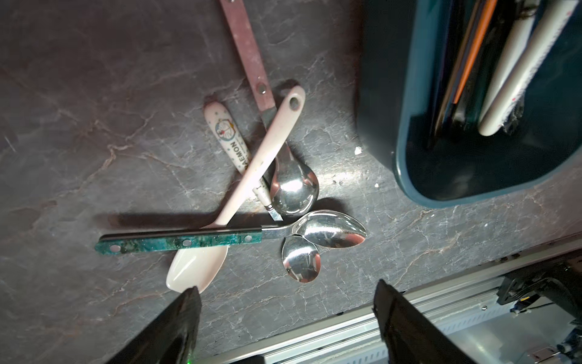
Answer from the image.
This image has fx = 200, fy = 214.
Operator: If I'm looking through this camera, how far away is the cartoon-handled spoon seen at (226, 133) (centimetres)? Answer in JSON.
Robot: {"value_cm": 13.7}
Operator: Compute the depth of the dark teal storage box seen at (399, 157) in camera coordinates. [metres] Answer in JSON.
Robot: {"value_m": 0.108}
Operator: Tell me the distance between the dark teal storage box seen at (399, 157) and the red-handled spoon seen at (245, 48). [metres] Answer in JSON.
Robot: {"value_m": 0.105}
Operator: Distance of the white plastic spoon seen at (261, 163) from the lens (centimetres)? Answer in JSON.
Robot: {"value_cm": 14.5}
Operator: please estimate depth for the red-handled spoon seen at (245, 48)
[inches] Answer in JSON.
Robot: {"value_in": 4.7}
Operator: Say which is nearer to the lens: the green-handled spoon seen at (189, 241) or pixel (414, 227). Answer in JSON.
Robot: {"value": "green-handled spoon seen at (189, 241)"}
